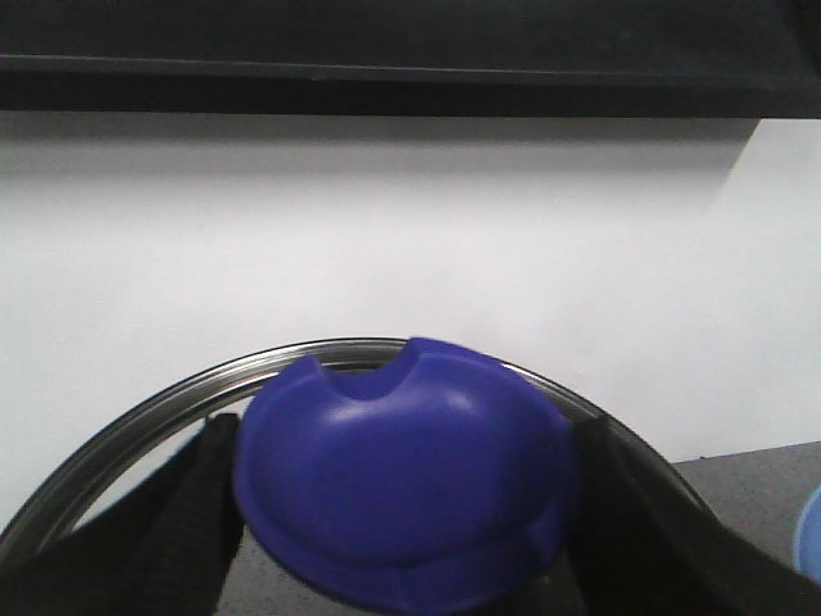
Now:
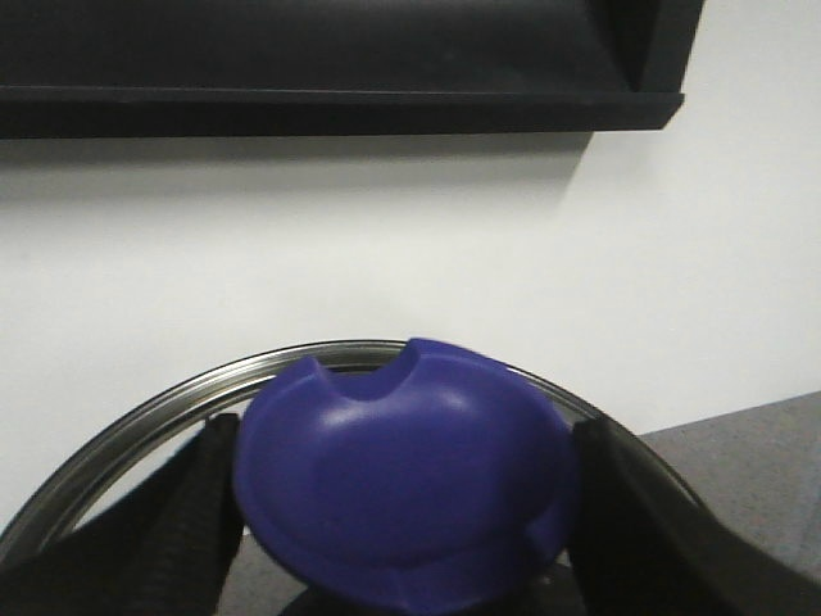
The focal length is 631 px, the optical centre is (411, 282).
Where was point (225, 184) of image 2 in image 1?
[380, 163]
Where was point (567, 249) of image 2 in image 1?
[718, 245]
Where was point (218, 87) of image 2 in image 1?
[397, 66]
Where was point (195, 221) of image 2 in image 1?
[349, 199]
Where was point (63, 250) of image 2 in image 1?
[230, 222]
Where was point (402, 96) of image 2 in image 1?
[575, 77]
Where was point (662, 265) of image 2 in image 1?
[820, 267]
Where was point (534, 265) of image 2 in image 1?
[680, 259]
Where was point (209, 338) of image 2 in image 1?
[352, 314]
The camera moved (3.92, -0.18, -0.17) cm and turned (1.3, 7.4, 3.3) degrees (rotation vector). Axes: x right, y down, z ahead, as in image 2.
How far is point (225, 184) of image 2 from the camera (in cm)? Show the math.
In image 1: (380, 163)
Lens distortion: small
Without the rotation = (380, 163) rotated by (-1.3, -7.4, -3.3) degrees = (291, 180)
Shift in x = 291 - 225 = 66 px
Pixels from centre = 291 - 411 = -120 px
Depth = (focal length * move right - pixels from centre * move ahead) / shift = (631 * 3.92 - (-120) * (-0.17)) / 66 = (2473.52 - 20.4) / 66 = 2453.12 / 66 = 37.2 cm
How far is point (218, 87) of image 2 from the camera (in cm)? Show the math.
In image 1: (397, 66)
Lens distortion: small
Without the rotation = (397, 66) rotated by (-1.3, -7.4, -3.3) degrees = (303, 83)
Shift in x = 303 - 218 = 85 px
Pixels from centre = 303 - 411 = -108 px
Depth = (focal length * move right - pixels from centre * move ahead) / shift = (631 * 3.92 - (-108) * (-0.17)) / 85 = (2473.52 - 18.36) / 85 = 2455.16 / 85 = 28.9 cm
